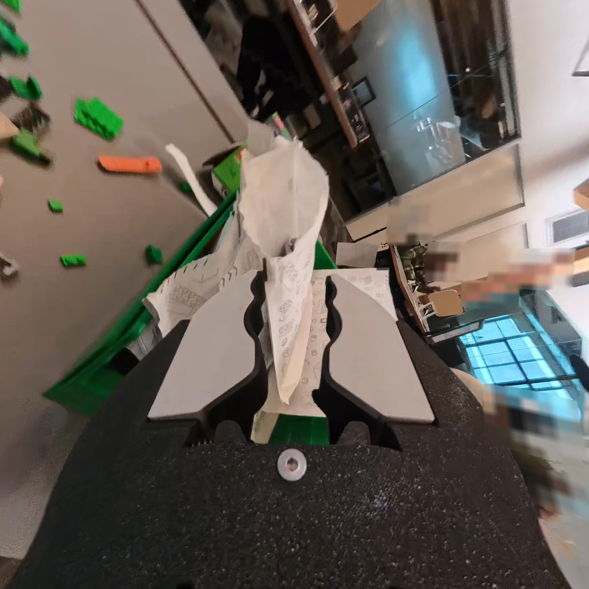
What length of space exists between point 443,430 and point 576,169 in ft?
16.488

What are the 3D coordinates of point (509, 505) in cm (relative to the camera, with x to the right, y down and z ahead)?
(4.1, 4.0, 4.7)

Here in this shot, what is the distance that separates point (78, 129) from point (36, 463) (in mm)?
303

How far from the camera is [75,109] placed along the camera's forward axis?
0.260 m

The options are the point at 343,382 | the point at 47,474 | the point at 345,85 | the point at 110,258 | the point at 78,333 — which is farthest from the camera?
the point at 345,85

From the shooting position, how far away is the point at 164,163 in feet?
1.118

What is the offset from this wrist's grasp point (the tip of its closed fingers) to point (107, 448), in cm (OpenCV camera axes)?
(-4.2, 4.4, -8.8)

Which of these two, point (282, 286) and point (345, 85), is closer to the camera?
point (282, 286)

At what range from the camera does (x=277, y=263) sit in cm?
15.1

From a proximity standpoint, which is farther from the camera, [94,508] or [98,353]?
[98,353]

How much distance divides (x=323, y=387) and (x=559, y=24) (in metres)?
4.444

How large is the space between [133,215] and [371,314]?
294mm

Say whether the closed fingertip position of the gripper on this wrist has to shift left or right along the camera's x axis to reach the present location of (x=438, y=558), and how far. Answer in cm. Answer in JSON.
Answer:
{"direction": "right", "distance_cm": 2.2}

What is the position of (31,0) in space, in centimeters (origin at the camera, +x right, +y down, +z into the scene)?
(-27.5, -30.7, 25.8)

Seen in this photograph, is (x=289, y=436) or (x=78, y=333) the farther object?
(x=289, y=436)

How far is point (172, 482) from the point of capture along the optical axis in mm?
47

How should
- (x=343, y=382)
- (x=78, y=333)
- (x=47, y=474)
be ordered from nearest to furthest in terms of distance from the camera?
(x=343, y=382) → (x=47, y=474) → (x=78, y=333)

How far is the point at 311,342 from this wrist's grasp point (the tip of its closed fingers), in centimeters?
15.5

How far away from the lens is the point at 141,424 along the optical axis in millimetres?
60

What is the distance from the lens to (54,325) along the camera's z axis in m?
0.192

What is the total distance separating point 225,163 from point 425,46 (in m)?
3.828

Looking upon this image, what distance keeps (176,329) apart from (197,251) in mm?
97

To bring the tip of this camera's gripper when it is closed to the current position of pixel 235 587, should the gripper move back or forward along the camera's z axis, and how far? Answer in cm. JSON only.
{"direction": "back", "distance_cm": 10.7}

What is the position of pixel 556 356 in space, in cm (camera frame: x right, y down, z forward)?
(455.9, 108.3, 430.8)

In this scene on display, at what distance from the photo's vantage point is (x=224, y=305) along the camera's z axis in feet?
0.329

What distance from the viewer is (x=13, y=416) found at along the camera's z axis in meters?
0.161

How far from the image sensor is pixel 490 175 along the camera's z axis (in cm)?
342.0
